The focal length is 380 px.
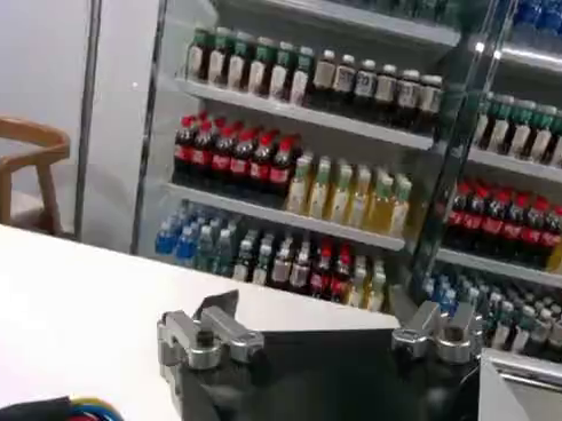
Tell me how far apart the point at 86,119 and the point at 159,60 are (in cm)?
99.1

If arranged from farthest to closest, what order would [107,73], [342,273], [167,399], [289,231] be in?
[107,73] → [289,231] → [342,273] → [167,399]

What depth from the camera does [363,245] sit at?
1.536 m

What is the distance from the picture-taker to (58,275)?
0.541 metres

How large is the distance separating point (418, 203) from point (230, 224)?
700 mm

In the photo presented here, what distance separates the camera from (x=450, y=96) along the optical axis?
1173mm

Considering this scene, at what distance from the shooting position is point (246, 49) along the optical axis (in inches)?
50.66

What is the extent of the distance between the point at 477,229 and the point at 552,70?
1.861 ft

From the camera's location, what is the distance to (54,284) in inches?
20.37

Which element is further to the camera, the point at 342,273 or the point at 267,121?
the point at 267,121

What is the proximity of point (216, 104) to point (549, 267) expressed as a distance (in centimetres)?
142.6

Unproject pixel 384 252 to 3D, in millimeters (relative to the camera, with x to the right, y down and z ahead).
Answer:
(422, 170, 1521)

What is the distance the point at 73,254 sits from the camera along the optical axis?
0.607m

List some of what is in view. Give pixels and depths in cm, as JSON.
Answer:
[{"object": "shelves", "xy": [395, 127], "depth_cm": 127.7}]

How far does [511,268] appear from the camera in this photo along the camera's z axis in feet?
4.080

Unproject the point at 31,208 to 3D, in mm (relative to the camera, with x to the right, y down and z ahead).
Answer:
(-962, -6, 1526)

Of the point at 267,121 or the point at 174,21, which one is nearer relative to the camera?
the point at 174,21

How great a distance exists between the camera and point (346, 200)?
51.85 inches
